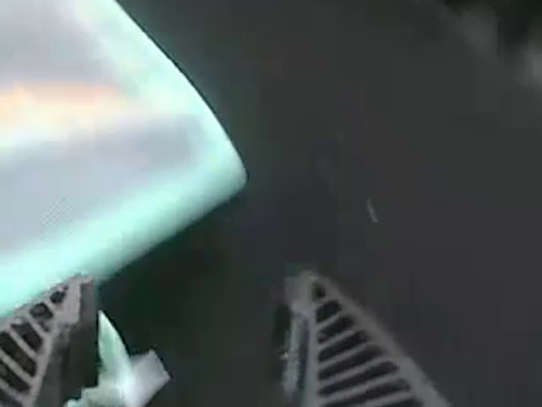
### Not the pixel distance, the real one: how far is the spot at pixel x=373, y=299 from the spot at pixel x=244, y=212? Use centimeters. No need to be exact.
Roughly 7 centimetres

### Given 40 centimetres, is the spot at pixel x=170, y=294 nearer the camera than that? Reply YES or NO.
YES

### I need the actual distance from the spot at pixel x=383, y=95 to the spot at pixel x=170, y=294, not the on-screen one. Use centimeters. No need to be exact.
Roughly 18 centimetres

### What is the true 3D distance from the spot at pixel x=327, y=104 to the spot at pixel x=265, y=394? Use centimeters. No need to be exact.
Roughly 16 centimetres

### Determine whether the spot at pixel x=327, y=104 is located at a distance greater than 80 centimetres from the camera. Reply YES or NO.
NO

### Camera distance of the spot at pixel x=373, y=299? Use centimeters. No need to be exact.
Roughly 35 centimetres

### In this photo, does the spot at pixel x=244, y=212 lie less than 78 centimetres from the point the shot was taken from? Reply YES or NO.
YES

